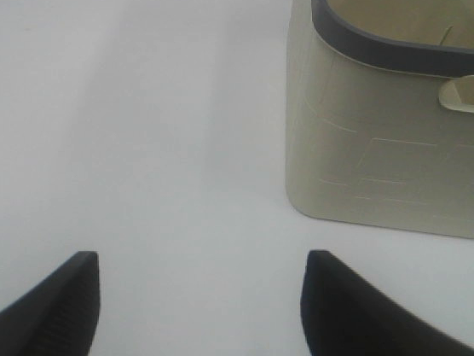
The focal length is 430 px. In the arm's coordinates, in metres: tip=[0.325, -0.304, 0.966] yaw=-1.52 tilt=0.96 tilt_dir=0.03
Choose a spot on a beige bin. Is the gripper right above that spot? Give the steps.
Beige bin: pixel (380, 120)
Going straight down, the gripper lands: below the picture
Error right in the picture ≈ 0.139 m
Error up in the picture ≈ 0.163 m
Picture right, in the arm's axes = (cos(yaw), sin(yaw)) = (cos(-1.52), sin(-1.52)) = (0.051, -0.999)
Picture up, in the arm's axes = (-sin(yaw), cos(yaw)) = (0.999, 0.051)
Move = error right * picture right + error up * picture up = 0.139 * (0.051, -0.999) + 0.163 * (0.999, 0.051) = (0.170, -0.131) m
Target = tip + move = (0.325, -0.304) + (0.170, -0.131) = (0.495, -0.435) m
Distance to move = sqrt(0.170^2 + (-0.131)^2) = 0.215 m
Lined up (within 0.02 m)? 0.215 >= 0.02, so no
